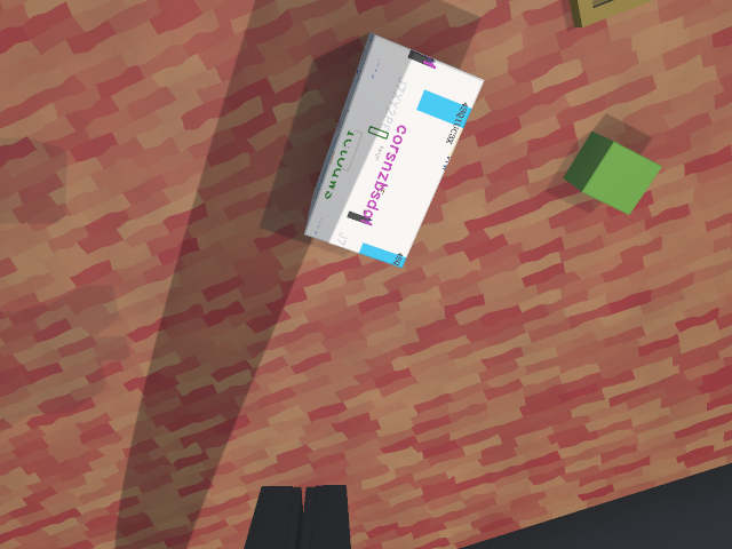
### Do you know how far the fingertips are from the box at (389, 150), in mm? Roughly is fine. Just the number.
214

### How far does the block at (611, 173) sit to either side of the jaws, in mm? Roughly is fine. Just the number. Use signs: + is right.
+160

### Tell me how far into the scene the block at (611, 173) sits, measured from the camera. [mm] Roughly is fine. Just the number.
335

